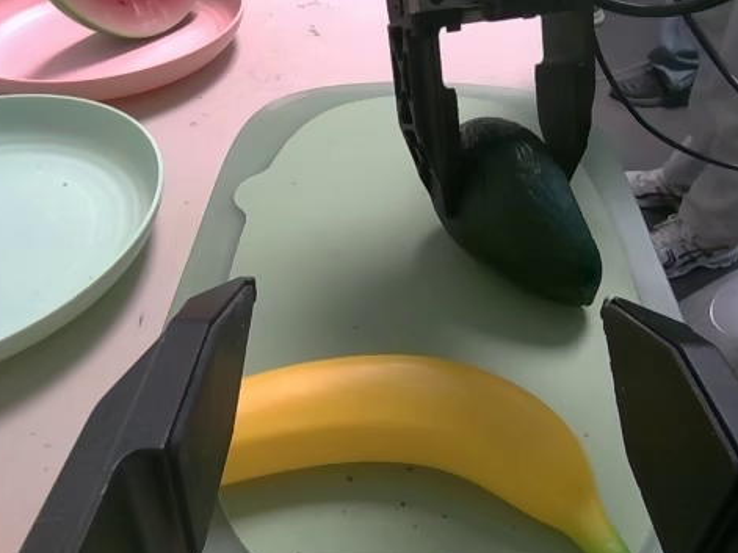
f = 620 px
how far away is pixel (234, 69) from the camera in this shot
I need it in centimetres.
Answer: ~44.2 centimetres
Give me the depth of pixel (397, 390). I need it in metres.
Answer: ~0.209 metres
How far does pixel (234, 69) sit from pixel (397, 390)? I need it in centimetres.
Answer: ~31.6 centimetres
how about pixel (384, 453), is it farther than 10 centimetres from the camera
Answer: Yep
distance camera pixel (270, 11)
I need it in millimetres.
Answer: ~512 millimetres
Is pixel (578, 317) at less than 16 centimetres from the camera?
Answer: Nope
